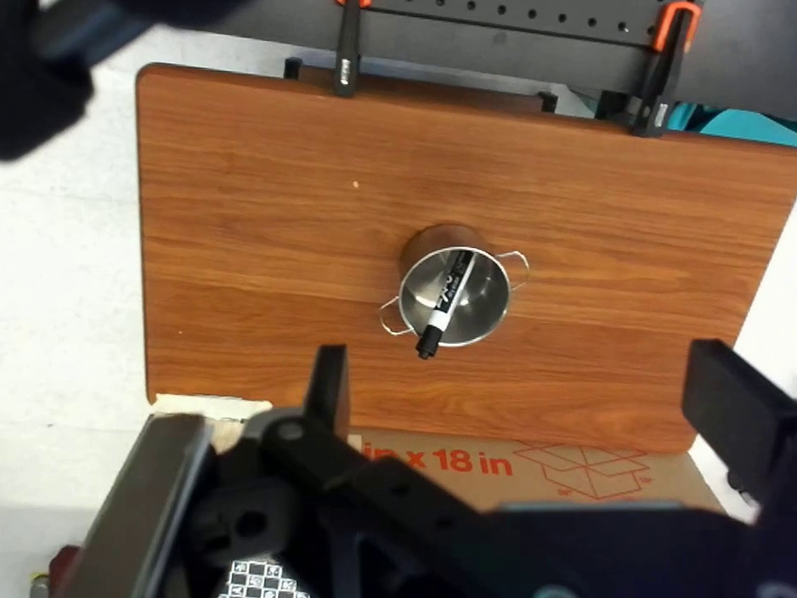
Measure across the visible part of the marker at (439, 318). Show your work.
Physical size ≈ 10.8 cm
Edge pixels: (422, 358), (469, 250)
Size in pixels = √((469 - 422)² + (358 - 250)²) = 118 px
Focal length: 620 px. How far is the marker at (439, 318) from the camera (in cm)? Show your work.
Depth = focal length · physical size / size in pixels = 620 · 10.8 / 118 = 56.7 cm
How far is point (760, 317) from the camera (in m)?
1.393
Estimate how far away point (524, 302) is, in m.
0.615
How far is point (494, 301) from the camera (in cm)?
58.4
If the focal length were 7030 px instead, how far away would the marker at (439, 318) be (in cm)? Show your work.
Depth = focal length · physical size / size in pixels = 7030 · 10.8 / 118 = 643.4 cm
